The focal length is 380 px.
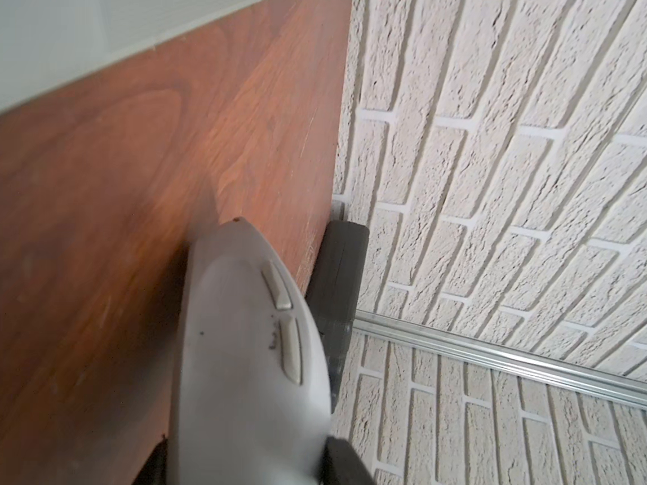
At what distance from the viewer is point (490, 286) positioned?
0.672 metres

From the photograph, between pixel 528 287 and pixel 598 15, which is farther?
pixel 528 287

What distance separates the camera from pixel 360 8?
0.435 m

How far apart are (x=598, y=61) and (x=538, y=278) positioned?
30.6 centimetres

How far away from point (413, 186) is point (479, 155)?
88 millimetres

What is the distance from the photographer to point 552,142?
1.623 feet

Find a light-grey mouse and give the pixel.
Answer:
(248, 356)

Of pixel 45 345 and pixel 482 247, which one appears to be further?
pixel 482 247

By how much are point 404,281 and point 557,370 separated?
30.7 cm

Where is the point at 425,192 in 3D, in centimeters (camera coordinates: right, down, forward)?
(13.7, -6.5, 57.0)

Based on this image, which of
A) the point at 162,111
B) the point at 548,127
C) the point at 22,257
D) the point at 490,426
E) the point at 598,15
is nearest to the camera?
the point at 22,257

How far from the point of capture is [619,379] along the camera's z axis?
750mm

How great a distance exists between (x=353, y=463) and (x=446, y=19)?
1.479 ft

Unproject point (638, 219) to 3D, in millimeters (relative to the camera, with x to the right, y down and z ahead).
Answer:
(378, -25, 542)

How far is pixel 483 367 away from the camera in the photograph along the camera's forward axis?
74.7 centimetres

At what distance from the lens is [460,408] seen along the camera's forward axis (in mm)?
694

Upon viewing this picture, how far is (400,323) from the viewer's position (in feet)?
2.527

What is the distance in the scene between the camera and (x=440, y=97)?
483 mm
